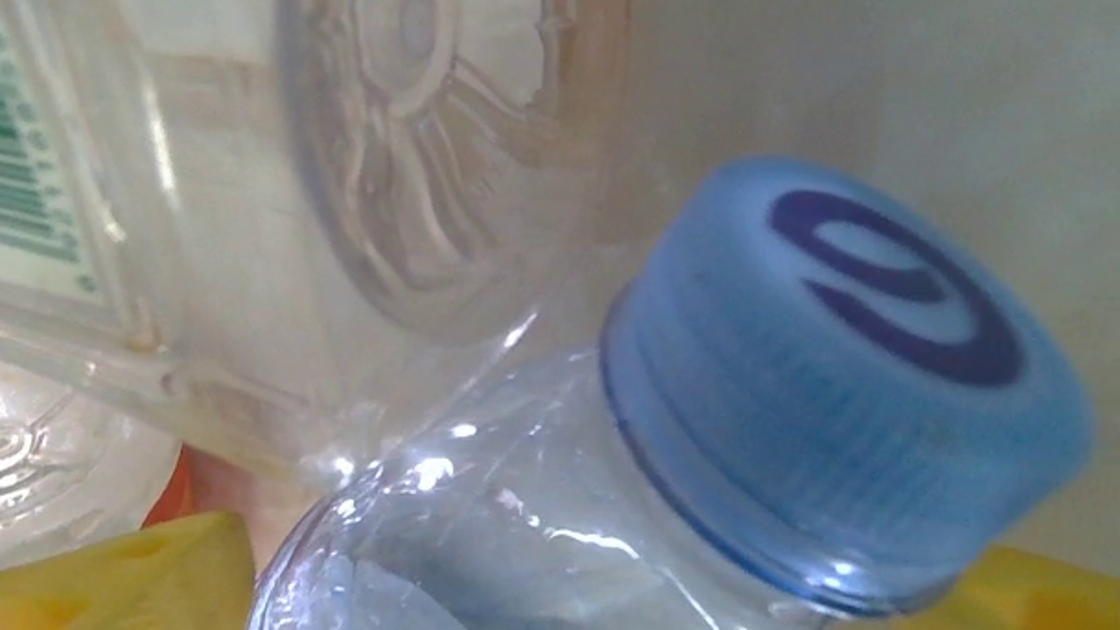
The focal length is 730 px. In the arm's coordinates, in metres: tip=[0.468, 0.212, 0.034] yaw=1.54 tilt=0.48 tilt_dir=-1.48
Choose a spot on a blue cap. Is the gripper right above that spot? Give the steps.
Blue cap: pixel (844, 376)
Going straight down, the gripper lands at: (545, 532)
Gap right in the picture ≈ 0.030 m
Gap up in the picture ≈ 0.035 m
Picture right, in the arm's axes = (cos(yaw), sin(yaw)) = (cos(1.54), sin(1.54)) = (0.031, 1.000)
Picture up, in the arm's axes = (-sin(yaw), cos(yaw)) = (-1.000, 0.031)
Move = gap right × picture right + gap up × picture up = 0.030 × (0.031, 1.000) + 0.035 × (-1.000, 0.031) = (-0.034, 0.031) m
Goal = tip + move = (0.468, 0.212) + (-0.034, 0.031) = (0.434, 0.243) m
Length of the move = √((-0.034)² + 0.031²) = 0.046 m
Lined up (within 0.02 m)? 0.046 ≥ 0.02, so no
